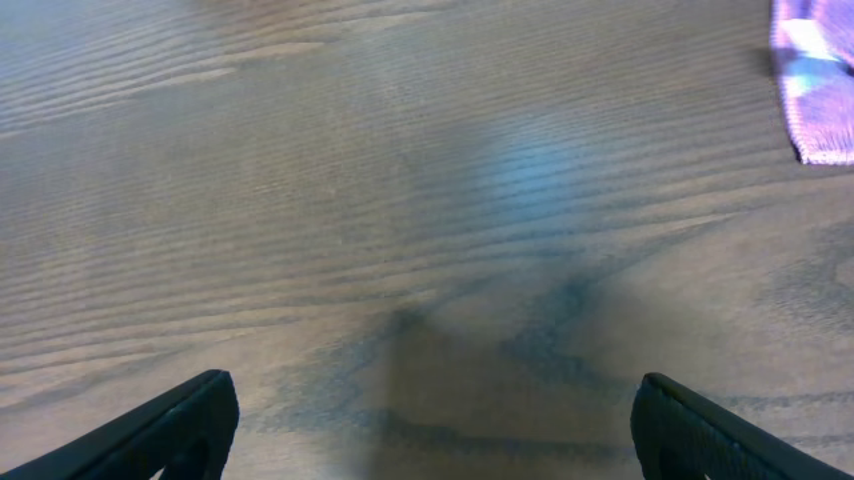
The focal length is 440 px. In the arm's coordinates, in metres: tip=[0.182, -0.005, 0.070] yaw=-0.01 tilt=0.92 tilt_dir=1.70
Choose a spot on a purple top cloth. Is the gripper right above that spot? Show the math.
Purple top cloth: at (814, 39)
Where the gripper would land: (463, 419)
Offset right in the picture ≈ 0.179 m
Offset up in the picture ≈ 0.174 m
Picture right, in the arm's axes = (cos(yaw), sin(yaw)) = (cos(-0.01), sin(-0.01)) = (1.000, -0.010)
Picture up, in the arm's axes = (-sin(yaw), cos(yaw)) = (0.010, 1.000)
Move = offset right × picture right + offset up × picture up = 0.179 × (1.000, -0.010) + 0.174 × (0.010, 1.000) = (0.181, 0.172) m
Target = tip + move = (0.182, -0.005) + (0.181, 0.172) = (0.363, 0.167) m
Distance to move = √(0.181² + 0.172²) = 0.250 m
Lined up (within 0.02 m)? 0.250 ≥ 0.02, so no
